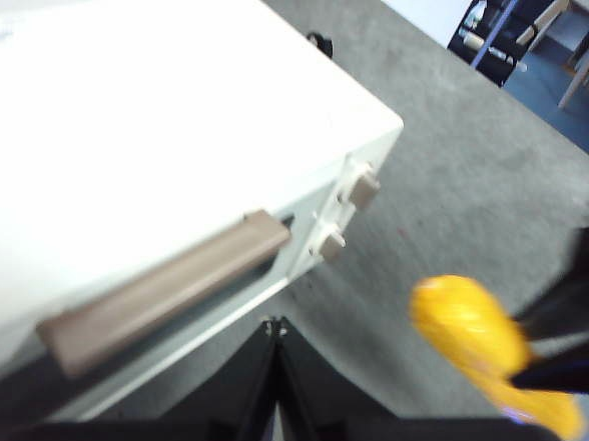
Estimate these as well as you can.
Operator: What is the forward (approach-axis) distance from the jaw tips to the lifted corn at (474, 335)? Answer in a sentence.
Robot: Ignoring sideways offset, the lifted corn at (474, 335) is ahead of the fingertips along the gripper's pointing direction by 115 mm.
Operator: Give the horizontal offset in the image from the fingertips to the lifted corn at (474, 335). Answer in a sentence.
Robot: With respect to the gripper tips, the lateral displacement of the lifted corn at (474, 335) is 109 mm right.
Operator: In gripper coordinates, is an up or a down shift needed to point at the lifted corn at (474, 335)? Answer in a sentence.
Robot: In the gripper frame, pointing straight at the lifted corn at (474, 335) requires the gripper to move down.
